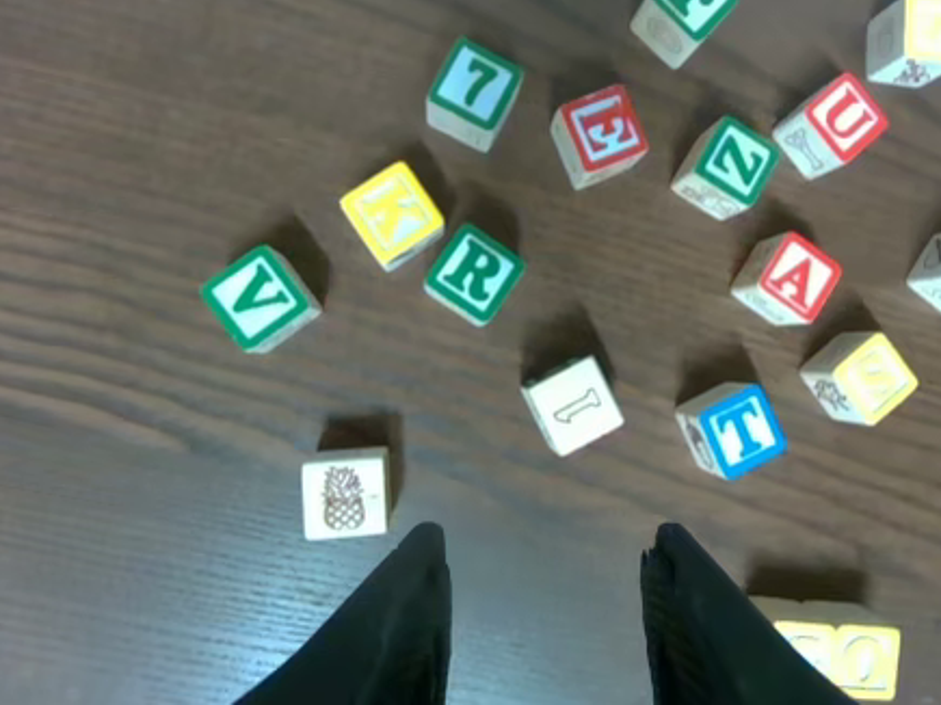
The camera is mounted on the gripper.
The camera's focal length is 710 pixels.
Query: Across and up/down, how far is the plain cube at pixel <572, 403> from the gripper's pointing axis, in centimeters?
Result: 1.3 to the right and 8.1 down
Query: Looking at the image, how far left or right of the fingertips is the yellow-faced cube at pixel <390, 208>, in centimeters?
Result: 5.8 to the left
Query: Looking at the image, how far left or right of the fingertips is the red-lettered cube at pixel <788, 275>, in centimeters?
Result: 10.5 to the right
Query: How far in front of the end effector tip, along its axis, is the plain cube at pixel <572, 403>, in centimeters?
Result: 16.5
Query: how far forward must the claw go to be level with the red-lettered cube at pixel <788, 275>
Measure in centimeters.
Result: 20.3
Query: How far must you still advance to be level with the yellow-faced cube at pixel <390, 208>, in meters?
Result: 0.192
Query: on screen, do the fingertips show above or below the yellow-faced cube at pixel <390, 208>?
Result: below
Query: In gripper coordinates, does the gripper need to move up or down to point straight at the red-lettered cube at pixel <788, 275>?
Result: down
